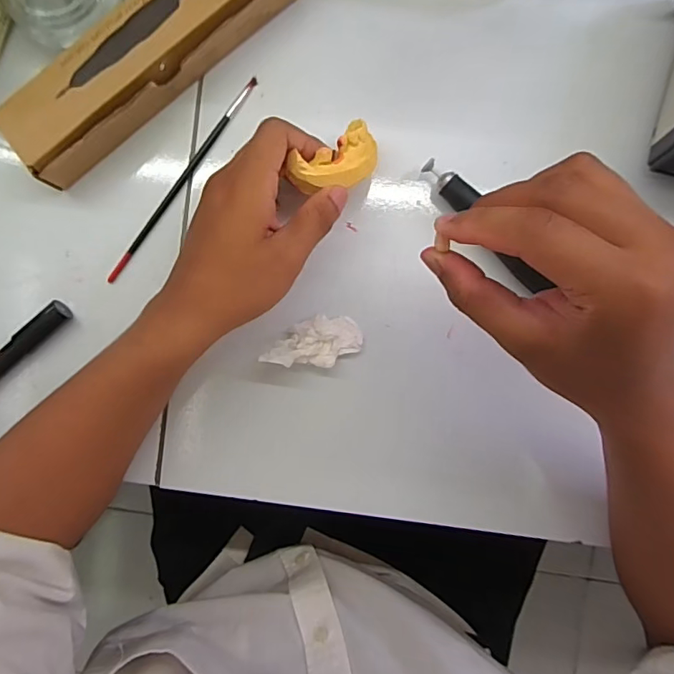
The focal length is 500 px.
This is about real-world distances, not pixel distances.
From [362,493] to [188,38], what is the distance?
1.085 feet

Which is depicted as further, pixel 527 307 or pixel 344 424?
pixel 344 424

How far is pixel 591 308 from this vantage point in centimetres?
19.6

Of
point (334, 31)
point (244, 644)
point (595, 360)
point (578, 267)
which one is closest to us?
point (578, 267)

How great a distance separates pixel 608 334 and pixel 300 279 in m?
0.202

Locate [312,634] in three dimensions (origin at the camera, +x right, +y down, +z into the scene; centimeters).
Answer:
(-1.9, 23.1, 37.8)

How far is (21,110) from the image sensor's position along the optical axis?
30.7 cm

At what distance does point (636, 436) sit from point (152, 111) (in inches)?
13.64

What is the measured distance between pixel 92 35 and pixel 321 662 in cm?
45.5

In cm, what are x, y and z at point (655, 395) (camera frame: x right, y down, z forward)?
(13.8, 2.6, 22.1)

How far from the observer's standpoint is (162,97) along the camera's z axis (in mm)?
326

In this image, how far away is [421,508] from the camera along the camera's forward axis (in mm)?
375

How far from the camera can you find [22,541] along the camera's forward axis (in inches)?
11.38

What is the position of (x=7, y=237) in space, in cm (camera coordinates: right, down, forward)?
(-23.6, -7.1, 34.4)

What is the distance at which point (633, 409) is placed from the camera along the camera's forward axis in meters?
0.233

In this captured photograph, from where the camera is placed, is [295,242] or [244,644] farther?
[244,644]

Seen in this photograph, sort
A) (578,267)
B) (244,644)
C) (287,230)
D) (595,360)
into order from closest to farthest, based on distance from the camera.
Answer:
(578,267) < (595,360) < (287,230) < (244,644)

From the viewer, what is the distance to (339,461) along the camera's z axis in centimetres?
36.7

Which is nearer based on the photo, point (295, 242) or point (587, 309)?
point (587, 309)

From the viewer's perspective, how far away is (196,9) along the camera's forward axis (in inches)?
12.09

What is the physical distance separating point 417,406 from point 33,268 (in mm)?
294

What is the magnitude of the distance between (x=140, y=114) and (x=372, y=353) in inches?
8.89

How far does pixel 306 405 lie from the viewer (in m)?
0.356
